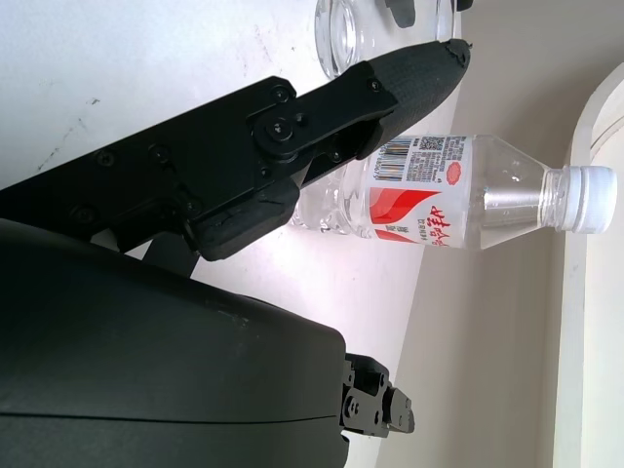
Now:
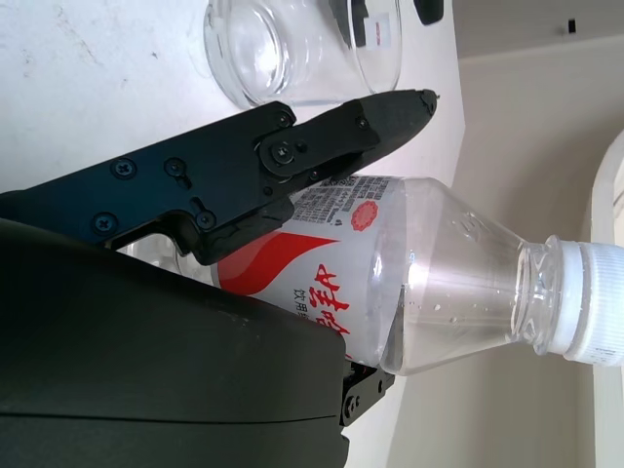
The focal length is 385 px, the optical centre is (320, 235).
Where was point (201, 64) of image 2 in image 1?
[313, 51]
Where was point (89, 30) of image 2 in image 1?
[266, 38]
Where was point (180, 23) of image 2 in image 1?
[304, 22]
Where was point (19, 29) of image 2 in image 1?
[241, 45]
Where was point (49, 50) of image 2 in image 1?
[252, 55]
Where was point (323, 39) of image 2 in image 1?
[379, 17]
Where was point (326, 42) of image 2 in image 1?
[380, 19]
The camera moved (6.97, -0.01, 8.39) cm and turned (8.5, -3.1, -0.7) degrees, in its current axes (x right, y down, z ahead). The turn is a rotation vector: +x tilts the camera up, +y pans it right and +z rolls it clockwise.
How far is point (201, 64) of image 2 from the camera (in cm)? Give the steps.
Match in image 1: (313, 51)
Lens distortion: small
Without the rotation = (313, 51) rotated by (-8.5, 3.1, 0.7) degrees = (335, 117)
Parallax in x = 335 − 201 = 134 px
Pixels from centre = 335 − 320 = 15 px
Depth = (focal length × move right − pixels from centre × move ahead) ÷ parallax = (385 × 6.97 − 15 × 8.39) ÷ 134 = (2683.45 − 125.85) ÷ 134 = 2557.6 ÷ 134 = 19.1 cm
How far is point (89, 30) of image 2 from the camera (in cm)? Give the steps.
Match in image 1: (266, 38)
Lens distortion: small
Without the rotation = (266, 38) rotated by (-8.5, 3.1, 0.7) degrees = (292, 106)
Parallax in x = 292 − 89 = 203 px
Pixels from centre = 292 − 320 = -28 px
Depth = (focal length × move right − pixels from centre × move ahead) ÷ parallax = (385 × 6.97 − (-28) × 8.39) ÷ 203 = (2683.45 − (-234.92)) ÷ 203 = 2918.37 ÷ 203 = 14.4 cm
